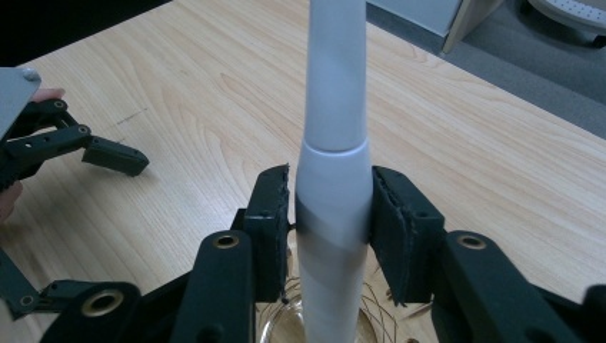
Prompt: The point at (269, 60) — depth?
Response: 32.4 centimeters from the camera.

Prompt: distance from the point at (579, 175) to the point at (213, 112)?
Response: About 31.4 centimeters.

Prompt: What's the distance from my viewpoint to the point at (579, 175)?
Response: It's roughly 25.1 centimeters from the lens.

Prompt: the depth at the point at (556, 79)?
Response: I'd estimate 118.1 centimeters.

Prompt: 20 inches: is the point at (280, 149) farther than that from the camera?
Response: no

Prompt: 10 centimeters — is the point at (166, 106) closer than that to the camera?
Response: no

